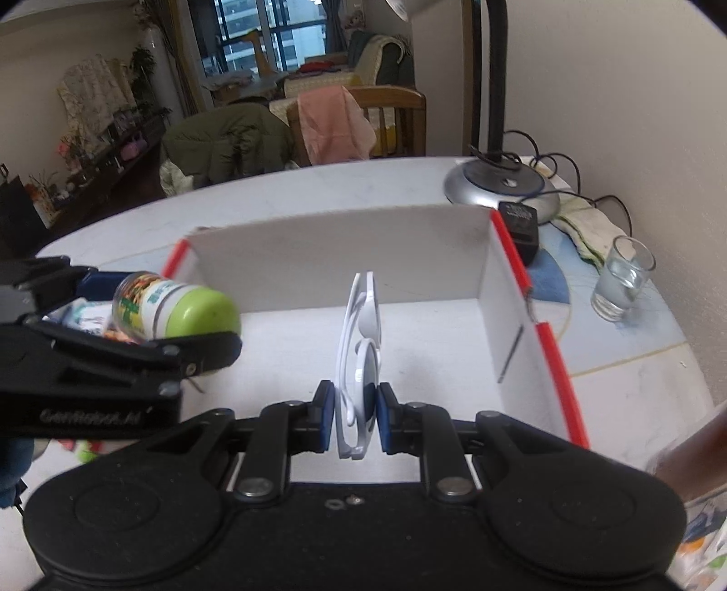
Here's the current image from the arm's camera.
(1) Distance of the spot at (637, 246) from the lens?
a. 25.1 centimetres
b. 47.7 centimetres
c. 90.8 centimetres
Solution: a. 25.1 centimetres
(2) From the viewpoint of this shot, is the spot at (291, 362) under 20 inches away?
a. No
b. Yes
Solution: b. Yes
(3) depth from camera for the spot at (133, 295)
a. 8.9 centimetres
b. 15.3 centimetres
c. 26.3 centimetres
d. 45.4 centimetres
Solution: b. 15.3 centimetres
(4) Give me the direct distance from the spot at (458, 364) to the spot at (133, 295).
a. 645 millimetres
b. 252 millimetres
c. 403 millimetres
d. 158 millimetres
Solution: b. 252 millimetres
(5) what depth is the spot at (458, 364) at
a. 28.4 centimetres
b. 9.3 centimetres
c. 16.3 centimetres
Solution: a. 28.4 centimetres
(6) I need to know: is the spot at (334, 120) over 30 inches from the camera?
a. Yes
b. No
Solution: a. Yes
